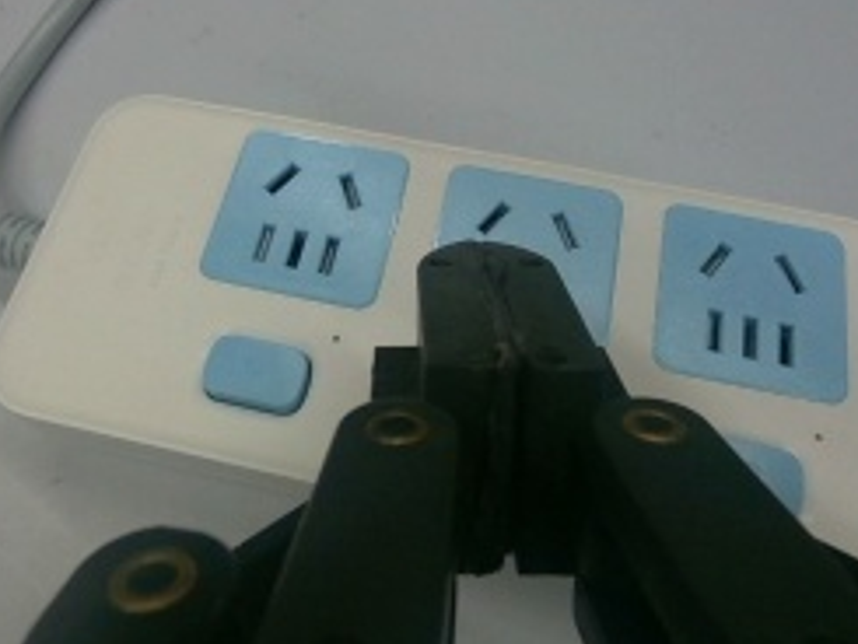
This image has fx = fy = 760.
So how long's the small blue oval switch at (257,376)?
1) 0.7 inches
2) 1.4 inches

1) 0.7 inches

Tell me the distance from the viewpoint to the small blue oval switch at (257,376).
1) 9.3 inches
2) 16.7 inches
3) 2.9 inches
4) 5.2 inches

4) 5.2 inches

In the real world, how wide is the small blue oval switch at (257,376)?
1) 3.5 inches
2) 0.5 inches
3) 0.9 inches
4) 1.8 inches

2) 0.5 inches

